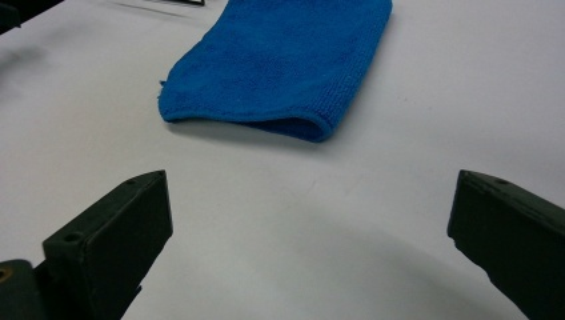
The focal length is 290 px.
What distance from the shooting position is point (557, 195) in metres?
0.13

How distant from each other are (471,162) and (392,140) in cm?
4.0

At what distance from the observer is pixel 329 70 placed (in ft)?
0.64

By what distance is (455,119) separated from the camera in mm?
163

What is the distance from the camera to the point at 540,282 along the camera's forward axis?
0.06 meters

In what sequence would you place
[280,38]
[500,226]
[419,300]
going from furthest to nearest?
[280,38]
[419,300]
[500,226]

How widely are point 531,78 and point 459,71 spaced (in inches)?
1.45

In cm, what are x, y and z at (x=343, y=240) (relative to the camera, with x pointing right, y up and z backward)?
(2.9, -3.8, -13.6)

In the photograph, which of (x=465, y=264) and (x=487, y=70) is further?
(x=487, y=70)

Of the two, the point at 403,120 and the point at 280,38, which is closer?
the point at 403,120

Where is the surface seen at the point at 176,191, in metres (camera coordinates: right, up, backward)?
(-0.065, -0.019, -0.180)

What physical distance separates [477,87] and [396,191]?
0.292 ft

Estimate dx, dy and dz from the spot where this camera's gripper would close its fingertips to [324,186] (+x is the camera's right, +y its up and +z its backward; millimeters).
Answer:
(14, -5, -45)

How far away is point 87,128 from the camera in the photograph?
0.808 ft

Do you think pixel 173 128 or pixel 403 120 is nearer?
pixel 403 120

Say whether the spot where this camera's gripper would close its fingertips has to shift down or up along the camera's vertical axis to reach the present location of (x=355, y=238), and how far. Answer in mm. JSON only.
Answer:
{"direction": "down", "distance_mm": 28}

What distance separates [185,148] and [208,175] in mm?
34

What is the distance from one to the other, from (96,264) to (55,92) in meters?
0.33

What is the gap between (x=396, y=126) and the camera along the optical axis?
0.557 feet

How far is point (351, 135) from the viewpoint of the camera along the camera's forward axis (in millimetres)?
174

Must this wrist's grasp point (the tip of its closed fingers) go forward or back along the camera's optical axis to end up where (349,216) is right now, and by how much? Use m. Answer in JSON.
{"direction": "forward", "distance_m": 0.031}

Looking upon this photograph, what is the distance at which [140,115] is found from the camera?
0.24m

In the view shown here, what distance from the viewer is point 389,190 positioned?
0.15 metres

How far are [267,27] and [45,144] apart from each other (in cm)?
21.6

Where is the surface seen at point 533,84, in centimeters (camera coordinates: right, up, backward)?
(14.4, 4.3, -16.4)

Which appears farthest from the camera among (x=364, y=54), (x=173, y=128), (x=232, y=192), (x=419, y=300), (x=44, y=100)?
(x=44, y=100)

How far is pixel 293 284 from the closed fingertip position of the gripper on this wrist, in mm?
51
